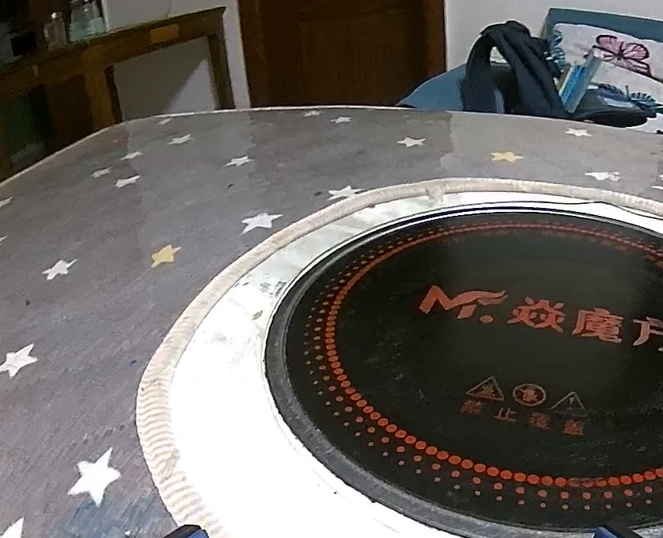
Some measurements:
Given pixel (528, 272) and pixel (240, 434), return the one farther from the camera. pixel (528, 272)
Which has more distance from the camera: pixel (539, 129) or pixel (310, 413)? pixel (539, 129)
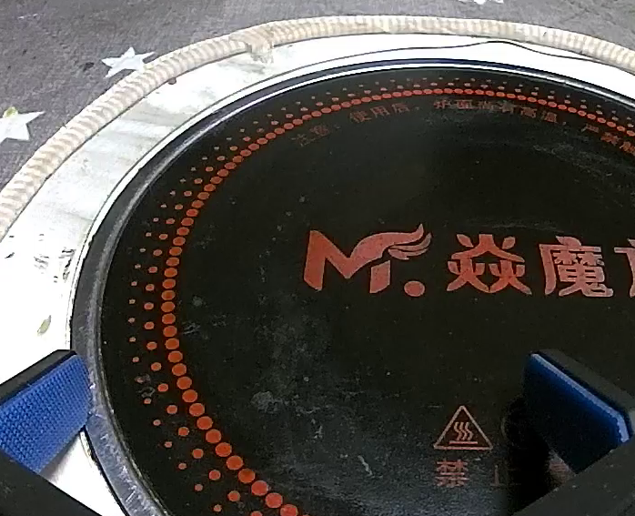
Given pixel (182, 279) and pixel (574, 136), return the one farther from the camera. pixel (574, 136)
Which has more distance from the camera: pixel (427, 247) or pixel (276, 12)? pixel (276, 12)
